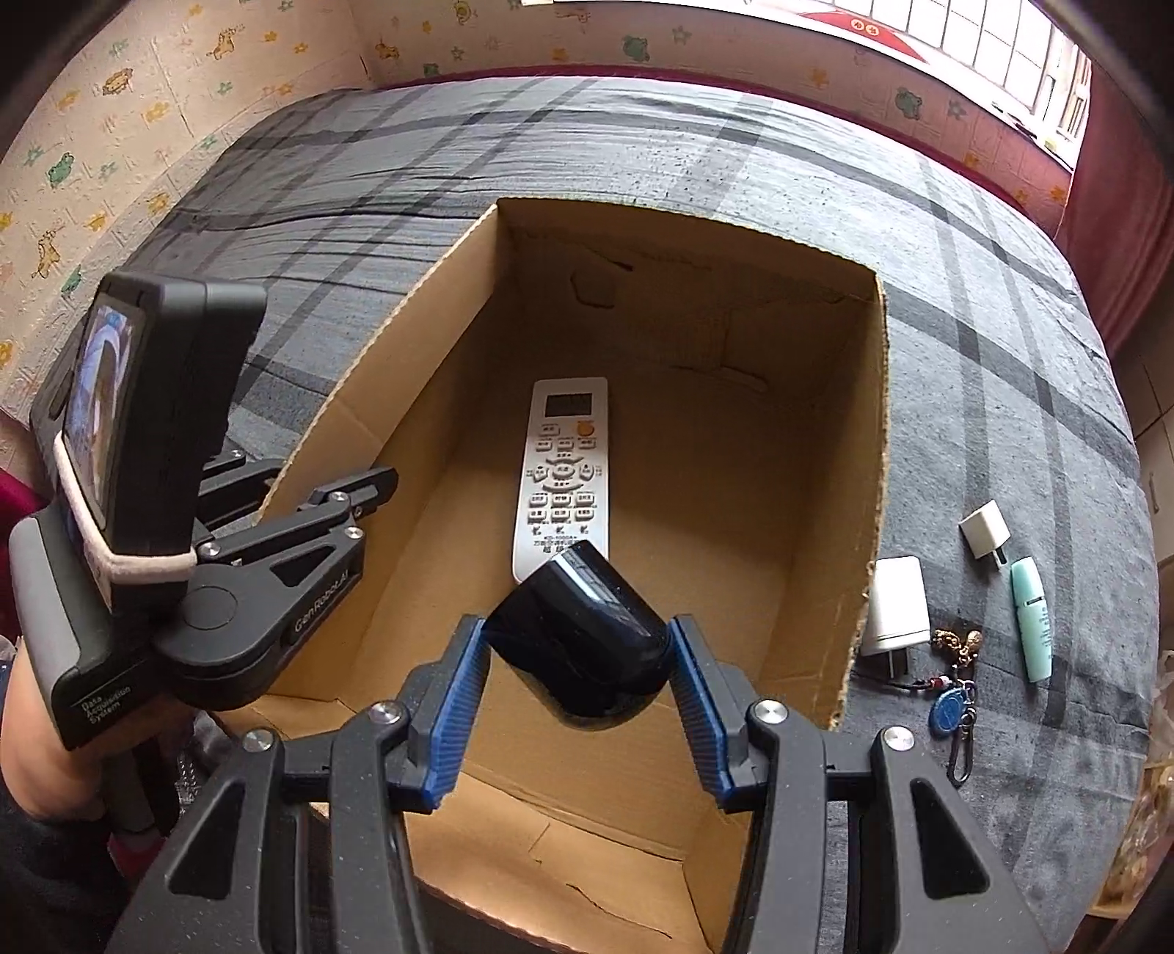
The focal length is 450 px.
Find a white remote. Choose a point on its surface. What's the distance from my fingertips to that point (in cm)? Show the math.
Where the fingertips would meet: pixel (582, 634), depth ≈ 12.9 cm
White remote: pixel (563, 478), depth ≈ 24.0 cm
Forward = object depth - fingertip depth = 24.0 - 12.9 = 11.1 cm
Right of the fingertips ≈ -0.9 cm
Down from the fingertips ≈ -5.3 cm
Total distance = √(forward² + right² + down²) = √(11.1² + (-0.9)² + (-5.3)²) = 12.3 cm
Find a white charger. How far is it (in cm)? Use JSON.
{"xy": [894, 606], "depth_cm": 19.5}
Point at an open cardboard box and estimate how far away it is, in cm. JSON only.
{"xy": [869, 456], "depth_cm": 14.6}
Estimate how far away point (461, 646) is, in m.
0.10
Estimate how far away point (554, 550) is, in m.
0.22
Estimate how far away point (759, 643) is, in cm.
21.4
